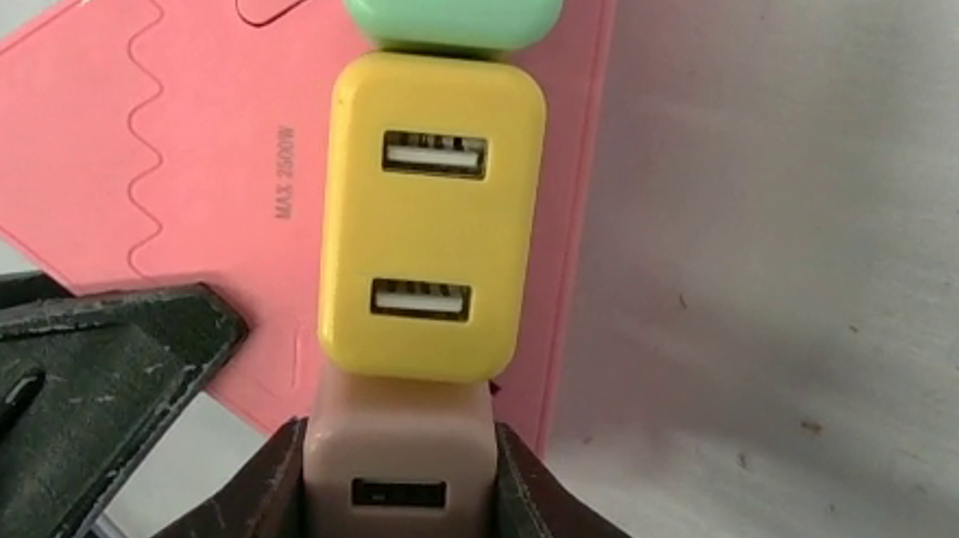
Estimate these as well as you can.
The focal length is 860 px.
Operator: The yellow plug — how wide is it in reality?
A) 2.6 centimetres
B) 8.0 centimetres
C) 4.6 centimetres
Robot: A) 2.6 centimetres
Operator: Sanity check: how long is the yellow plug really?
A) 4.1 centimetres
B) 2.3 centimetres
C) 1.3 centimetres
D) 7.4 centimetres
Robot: A) 4.1 centimetres
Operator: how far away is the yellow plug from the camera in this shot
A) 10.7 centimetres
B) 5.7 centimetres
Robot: A) 10.7 centimetres
